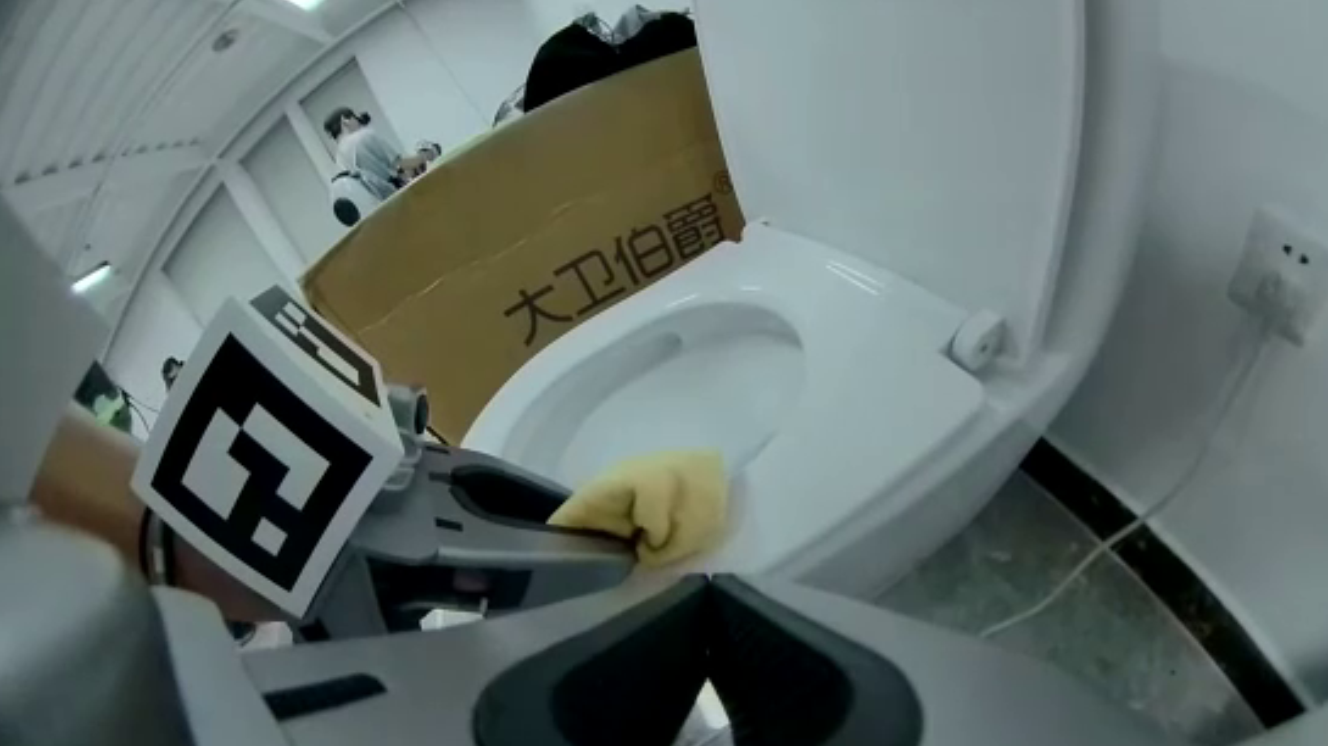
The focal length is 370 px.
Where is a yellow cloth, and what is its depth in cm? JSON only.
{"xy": [664, 505], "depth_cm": 16.6}
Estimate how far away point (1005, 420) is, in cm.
18.8
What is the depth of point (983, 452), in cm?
19.4
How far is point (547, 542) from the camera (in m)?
0.143
